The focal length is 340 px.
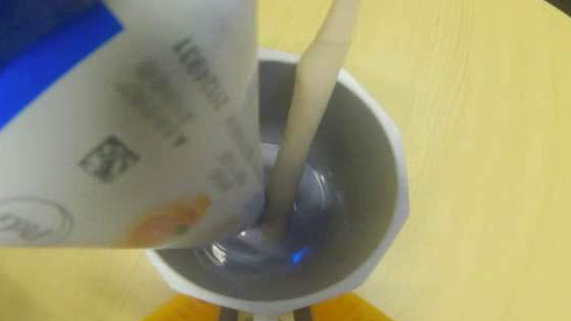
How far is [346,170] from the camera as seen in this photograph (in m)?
0.12

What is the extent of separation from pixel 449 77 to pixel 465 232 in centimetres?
13.3

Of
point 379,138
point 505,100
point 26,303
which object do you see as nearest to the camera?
point 379,138

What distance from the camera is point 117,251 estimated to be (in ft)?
0.61

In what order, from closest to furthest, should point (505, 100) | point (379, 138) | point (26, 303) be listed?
point (379, 138) < point (26, 303) < point (505, 100)

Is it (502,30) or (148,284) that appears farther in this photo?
(502,30)

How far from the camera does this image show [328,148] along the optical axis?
13.0 cm

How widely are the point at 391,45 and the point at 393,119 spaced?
0.239ft

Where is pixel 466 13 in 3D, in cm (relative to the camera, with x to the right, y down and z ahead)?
(17.8, -15.4, 25.7)

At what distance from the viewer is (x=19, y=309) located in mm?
167

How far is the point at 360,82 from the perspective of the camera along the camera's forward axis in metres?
0.23

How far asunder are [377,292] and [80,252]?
7.61 inches

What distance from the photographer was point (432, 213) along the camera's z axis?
0.20 metres

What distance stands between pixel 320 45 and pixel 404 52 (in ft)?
0.57

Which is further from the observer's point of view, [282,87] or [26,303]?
[26,303]

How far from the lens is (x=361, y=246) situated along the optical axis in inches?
3.89

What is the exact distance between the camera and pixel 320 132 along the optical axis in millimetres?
128

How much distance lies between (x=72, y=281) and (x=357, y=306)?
0.18 meters

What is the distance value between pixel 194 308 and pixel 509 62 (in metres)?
0.32

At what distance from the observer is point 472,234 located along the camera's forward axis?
19.7 centimetres

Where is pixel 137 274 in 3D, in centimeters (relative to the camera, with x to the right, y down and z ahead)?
(-9.0, 8.3, 18.3)

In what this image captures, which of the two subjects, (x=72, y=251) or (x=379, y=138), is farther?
(x=72, y=251)

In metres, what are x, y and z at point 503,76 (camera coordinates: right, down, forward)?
(0.191, -0.077, 0.236)
